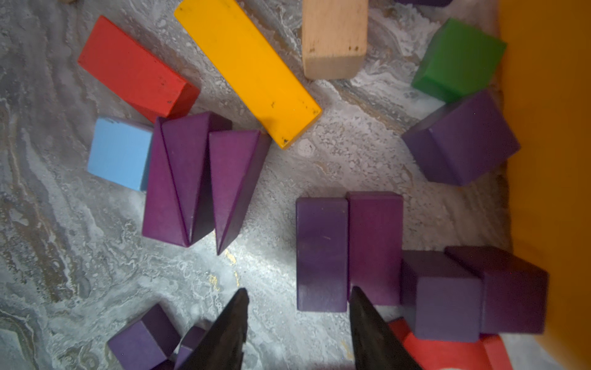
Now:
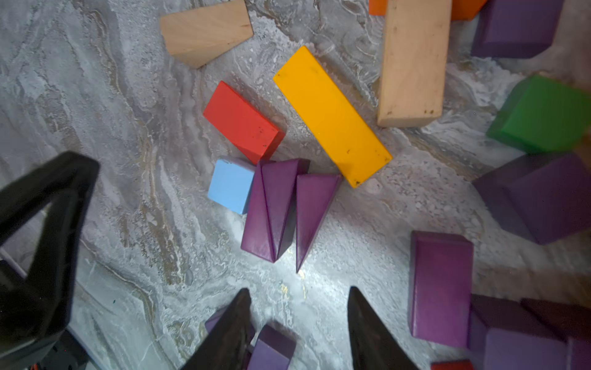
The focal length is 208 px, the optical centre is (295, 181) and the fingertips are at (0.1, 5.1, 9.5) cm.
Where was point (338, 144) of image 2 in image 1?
[261, 96]
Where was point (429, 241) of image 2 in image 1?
[361, 198]
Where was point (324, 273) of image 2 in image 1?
[258, 253]
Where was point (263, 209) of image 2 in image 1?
[167, 180]
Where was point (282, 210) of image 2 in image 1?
[193, 180]
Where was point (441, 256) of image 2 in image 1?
[374, 213]
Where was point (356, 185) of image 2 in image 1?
[284, 145]
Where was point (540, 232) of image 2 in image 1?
[460, 173]
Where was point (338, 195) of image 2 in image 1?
[268, 161]
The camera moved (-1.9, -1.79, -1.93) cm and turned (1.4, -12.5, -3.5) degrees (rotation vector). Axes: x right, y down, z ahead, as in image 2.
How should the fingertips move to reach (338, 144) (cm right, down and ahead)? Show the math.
Match in image 1: (261, 96)
Lens distortion: small
With the camera's turn undone = (261, 96) rotated by (-1.4, 12.5, 3.5) degrees = (312, 102)
Disparity in y = 102 − 144 = -42 px
Pixels from centre = 102 − 181 = -79 px
Depth = (focal length × move down − pixels from centre × move ahead) ÷ disparity = (208 × (-1.79) − (-79) × (-1.93)) ÷ (-42) = (-372.32 − 152.47) ÷ (-42) = -524.79 ÷ (-42) = 12.5 cm
Right of the camera = (x − centre x) × depth ÷ focal length = (338 − 295) × 12.5 ÷ 208 = 2.6 cm
Down from the camera = (y − centre y) × depth ÷ focal length = (144 − 181) × 12.5 ÷ 208 = -2.2 cm
Offset = (right, down, depth) − fingertips = (2.6, -2.2, 12.5) − (0.1, 5.1, 9.5) = (2.5, -7.3, 3.0) cm
Between the fingers? no
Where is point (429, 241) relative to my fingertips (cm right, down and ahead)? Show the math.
Match in image 1: (361, 198)
Lens distortion: small, but non-square pixels can throw off triangulation
Estimated depth ≈ 12.1 cm
Right of the camera ≈ 7.8 cm
Down from the camera ≈ 3.2 cm
Offset = (right, down, depth) − fingertips = (7.8, 3.2, 12.1) − (0.1, 5.1, 9.5) = (7.7, -1.9, 2.6) cm
Between the fingers? no
